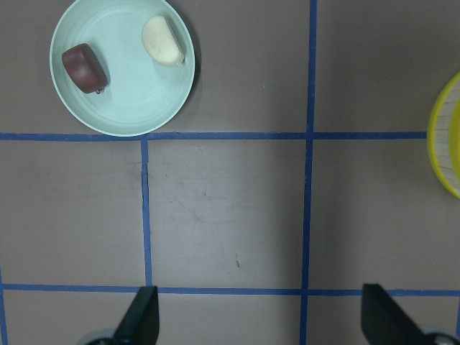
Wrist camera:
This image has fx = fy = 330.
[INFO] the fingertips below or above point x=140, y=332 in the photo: above
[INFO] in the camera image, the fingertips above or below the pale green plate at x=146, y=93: below
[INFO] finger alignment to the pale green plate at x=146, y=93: left 5 inches, up 5 inches
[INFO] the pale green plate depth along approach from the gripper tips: 13 inches
